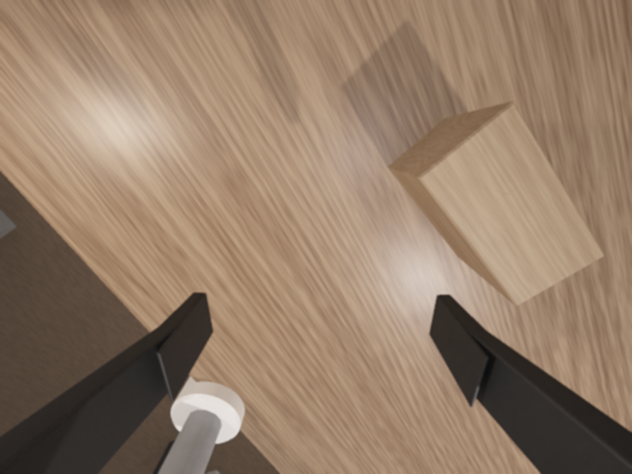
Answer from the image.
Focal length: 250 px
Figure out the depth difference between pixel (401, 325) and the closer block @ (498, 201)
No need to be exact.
Pixel (401, 325) sits 0.13 meters further back.
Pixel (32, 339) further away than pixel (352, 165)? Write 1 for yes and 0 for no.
1
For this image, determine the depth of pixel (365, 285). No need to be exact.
Depth: 0.26 meters.
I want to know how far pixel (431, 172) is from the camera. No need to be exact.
Depth: 0.14 meters.
